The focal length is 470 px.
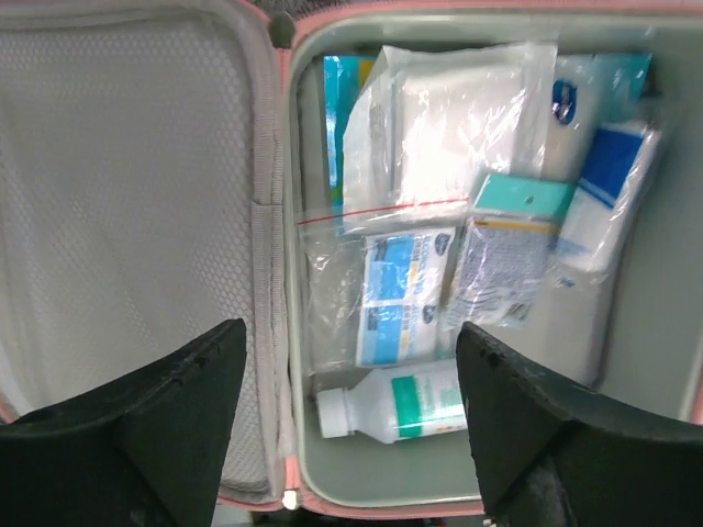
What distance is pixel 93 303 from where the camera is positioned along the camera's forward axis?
25.2 centimetres

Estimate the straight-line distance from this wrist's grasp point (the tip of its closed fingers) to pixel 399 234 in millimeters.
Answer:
115

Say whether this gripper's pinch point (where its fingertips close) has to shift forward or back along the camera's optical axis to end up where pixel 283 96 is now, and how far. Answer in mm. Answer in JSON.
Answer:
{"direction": "forward", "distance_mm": 31}

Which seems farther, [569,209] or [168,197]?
[569,209]

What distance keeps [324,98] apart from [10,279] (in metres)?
0.211

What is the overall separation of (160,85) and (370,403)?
0.202 m

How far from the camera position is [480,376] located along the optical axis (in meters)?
0.116

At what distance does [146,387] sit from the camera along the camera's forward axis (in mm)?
89

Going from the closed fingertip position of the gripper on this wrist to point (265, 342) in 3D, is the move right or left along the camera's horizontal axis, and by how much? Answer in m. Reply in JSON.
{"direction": "left", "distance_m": 0.038}

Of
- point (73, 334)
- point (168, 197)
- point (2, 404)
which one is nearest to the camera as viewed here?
point (168, 197)

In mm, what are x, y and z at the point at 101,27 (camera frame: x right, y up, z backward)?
(-103, 97, -195)

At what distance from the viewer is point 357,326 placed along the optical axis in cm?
28.8

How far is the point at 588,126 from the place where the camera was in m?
0.265

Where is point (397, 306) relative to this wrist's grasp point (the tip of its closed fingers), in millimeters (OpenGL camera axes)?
(28, -5, -130)

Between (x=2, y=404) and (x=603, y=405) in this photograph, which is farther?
(x=2, y=404)

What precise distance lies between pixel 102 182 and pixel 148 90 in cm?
5.5

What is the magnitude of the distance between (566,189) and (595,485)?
24.1cm

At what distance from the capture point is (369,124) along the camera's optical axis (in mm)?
240

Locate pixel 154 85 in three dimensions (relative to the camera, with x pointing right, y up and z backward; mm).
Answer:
(-80, 73, -193)

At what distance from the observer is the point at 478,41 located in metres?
0.230

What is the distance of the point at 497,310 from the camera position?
289 millimetres

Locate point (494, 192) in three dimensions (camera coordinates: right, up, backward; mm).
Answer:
(77, 38, -253)

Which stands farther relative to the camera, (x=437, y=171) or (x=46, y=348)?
(x=46, y=348)

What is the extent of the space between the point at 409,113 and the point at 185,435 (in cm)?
18.6

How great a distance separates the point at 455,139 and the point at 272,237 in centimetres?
10.8

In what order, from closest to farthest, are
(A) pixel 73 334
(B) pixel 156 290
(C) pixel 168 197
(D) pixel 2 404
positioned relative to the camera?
(C) pixel 168 197 < (B) pixel 156 290 < (A) pixel 73 334 < (D) pixel 2 404

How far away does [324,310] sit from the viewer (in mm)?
295
